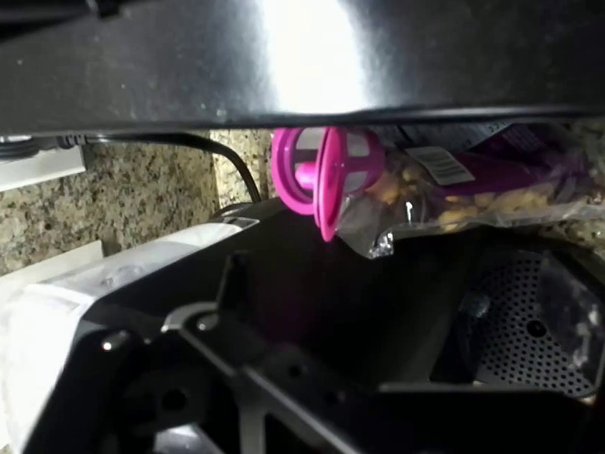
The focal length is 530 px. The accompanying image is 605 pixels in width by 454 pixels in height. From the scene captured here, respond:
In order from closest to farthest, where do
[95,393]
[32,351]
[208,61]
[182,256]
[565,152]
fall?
[95,393]
[208,61]
[32,351]
[182,256]
[565,152]

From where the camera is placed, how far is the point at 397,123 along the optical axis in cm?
13.1

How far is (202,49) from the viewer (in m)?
0.148

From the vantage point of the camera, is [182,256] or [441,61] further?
[182,256]

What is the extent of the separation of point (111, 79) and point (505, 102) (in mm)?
122

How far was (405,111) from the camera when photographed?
0.410 ft

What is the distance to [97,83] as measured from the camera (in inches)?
6.83

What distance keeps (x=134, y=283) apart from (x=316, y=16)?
15.0 centimetres

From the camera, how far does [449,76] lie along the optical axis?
11.6 centimetres

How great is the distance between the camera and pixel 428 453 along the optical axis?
0.072 metres

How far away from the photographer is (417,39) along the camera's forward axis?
0.384 feet

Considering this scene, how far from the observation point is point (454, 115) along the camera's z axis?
4.74 inches

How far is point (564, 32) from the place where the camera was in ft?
0.337

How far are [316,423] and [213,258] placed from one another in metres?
0.191

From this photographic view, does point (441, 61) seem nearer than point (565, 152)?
Yes

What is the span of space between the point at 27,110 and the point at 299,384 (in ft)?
0.546

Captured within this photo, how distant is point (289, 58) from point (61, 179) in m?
0.318

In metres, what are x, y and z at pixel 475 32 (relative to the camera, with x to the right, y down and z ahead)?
(0.037, -0.041, 0.111)

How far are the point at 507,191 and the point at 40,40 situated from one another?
241mm

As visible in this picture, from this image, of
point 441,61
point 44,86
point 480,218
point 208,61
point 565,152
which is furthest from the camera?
point 565,152

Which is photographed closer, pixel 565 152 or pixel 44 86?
pixel 44 86

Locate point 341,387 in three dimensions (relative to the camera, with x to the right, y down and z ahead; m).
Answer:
(0.007, 0.027, 0.088)

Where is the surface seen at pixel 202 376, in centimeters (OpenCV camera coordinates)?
(-2.1, 3.2, 11.3)
